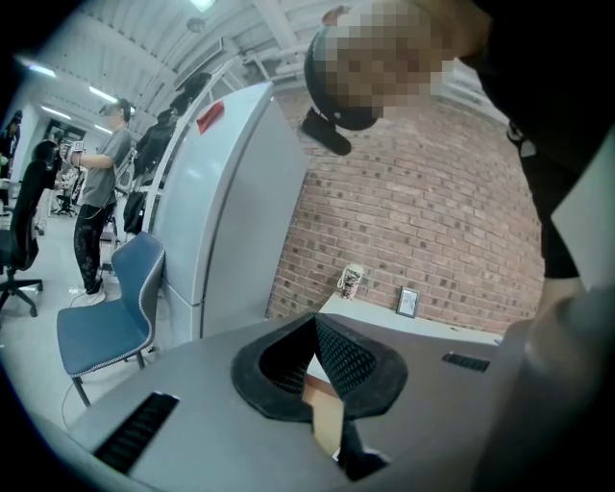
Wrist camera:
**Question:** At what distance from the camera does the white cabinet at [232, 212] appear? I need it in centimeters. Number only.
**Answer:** 45.0

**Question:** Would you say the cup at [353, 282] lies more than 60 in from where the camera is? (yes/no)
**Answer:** no

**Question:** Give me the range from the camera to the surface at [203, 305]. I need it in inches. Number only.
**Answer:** 16.3

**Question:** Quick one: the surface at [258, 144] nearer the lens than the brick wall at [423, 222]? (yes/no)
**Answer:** yes

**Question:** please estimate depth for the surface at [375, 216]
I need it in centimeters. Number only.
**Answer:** 77.6

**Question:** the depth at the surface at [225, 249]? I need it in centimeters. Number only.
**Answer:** 46.2

